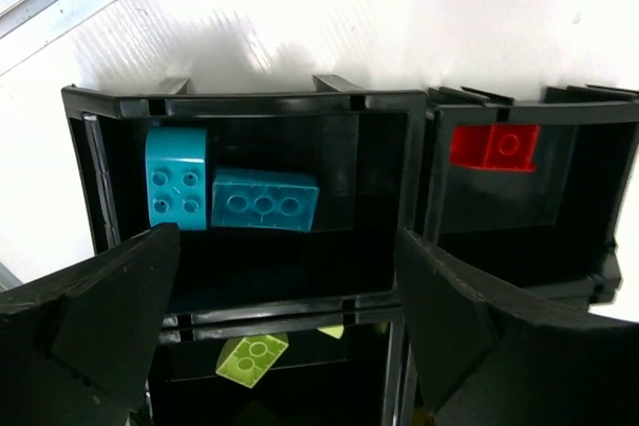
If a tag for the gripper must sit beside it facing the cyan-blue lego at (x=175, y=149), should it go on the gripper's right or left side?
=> Left.
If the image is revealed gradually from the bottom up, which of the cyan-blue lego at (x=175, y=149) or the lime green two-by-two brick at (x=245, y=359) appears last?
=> The cyan-blue lego.
